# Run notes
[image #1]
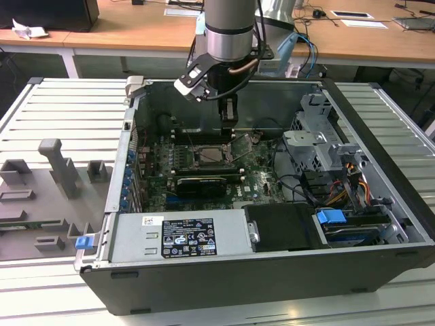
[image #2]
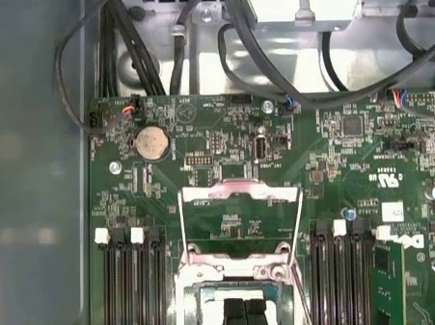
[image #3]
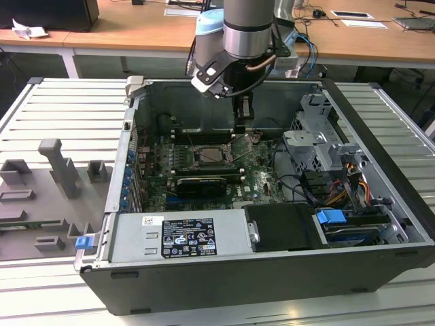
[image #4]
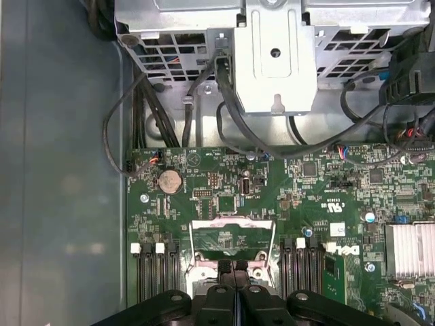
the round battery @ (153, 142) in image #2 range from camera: 0.23 meters
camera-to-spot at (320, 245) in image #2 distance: 0.23 meters
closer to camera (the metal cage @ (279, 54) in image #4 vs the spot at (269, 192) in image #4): the metal cage @ (279, 54) in image #4
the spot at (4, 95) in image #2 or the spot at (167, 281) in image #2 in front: the spot at (4, 95) in image #2
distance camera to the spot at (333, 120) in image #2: 0.23 meters
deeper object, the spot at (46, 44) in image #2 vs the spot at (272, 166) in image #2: the spot at (272, 166) in image #2
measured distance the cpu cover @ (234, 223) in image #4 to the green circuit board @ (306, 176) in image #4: 0.08 meters
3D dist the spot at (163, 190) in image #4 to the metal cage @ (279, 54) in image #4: 0.14 meters
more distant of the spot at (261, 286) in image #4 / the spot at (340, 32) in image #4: the spot at (340, 32) in image #4
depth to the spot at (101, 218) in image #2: 0.24 meters
